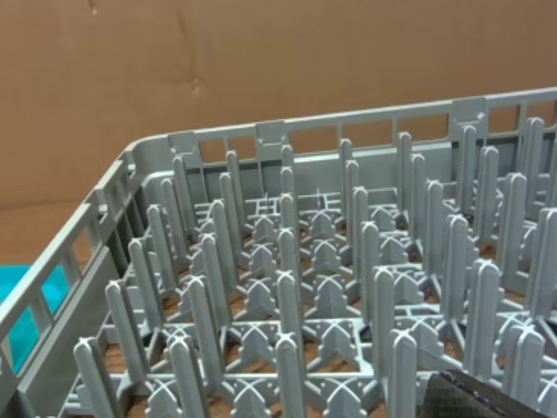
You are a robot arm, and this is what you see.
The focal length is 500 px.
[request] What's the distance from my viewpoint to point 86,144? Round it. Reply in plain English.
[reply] Looks like 24 inches.
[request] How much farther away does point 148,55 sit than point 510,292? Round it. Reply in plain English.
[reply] Roughly 7 inches farther from the camera.
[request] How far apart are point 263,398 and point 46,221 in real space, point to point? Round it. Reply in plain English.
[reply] Just about 18 inches.
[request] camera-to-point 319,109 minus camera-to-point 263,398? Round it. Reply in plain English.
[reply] Roughly 13 inches farther from the camera.
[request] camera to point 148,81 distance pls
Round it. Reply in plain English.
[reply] It's roughly 23 inches from the lens.
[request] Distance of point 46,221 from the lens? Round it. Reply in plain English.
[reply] It's roughly 24 inches from the lens.
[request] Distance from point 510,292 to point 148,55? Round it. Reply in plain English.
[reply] Estimated: 17 inches.
